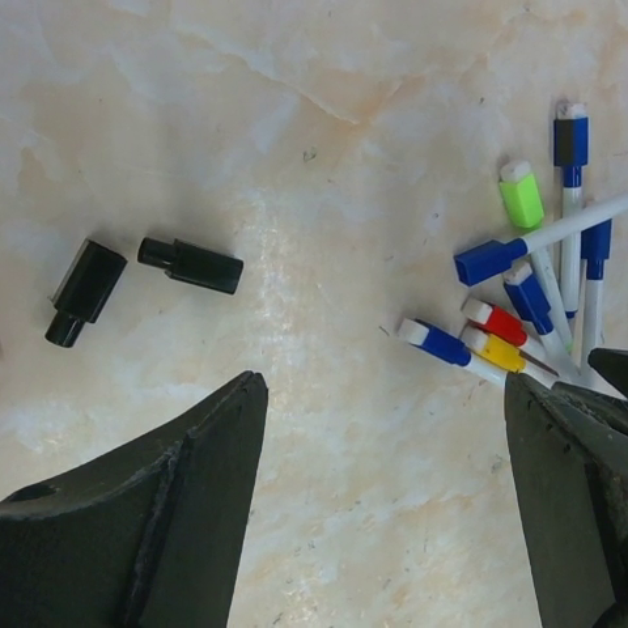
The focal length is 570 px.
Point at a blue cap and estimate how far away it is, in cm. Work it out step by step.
Location: (487, 261)
Opposite edges: (456, 273), (524, 243)
Size in the image = √((524 − 456)² + (273 − 243)²) = 74 px
Real size ≈ 3.6 cm
Depth = focal length × real size / size in the image = 570 × 3.6 / 74 = 27.7 cm
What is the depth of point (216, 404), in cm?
11.6
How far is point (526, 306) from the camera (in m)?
0.281
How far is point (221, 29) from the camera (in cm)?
18.7
